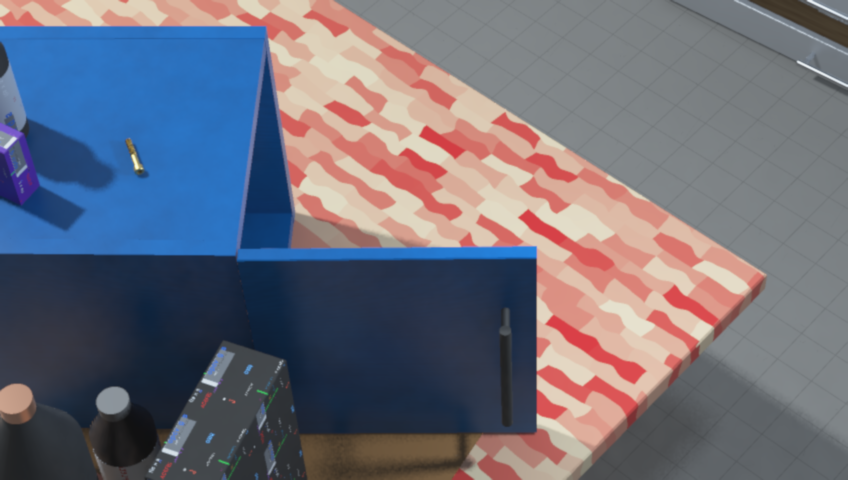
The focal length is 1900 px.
The point at 298,239 vs the bolt at 134,158: is the first one farther from the camera? Yes or no?
yes
Estimate depth: the point at 523,71. Report lengths in metres. No need to be exact.
3.1 m
Camera-to-point at 480,239 range? Report lengths in metres. No need to be exact.
2.1 m
Answer this for the image: the bottle at 123,437 closer to the camera than the point at 262,186? Yes or no?
yes
What's the distance to the point at 549,183 from the camera position? Report lengths in metres. No need to be exact.
2.1 m
How much distance separates the camera from the point at 138,410? Report lengths in metres. No need to be exact.
1.8 m
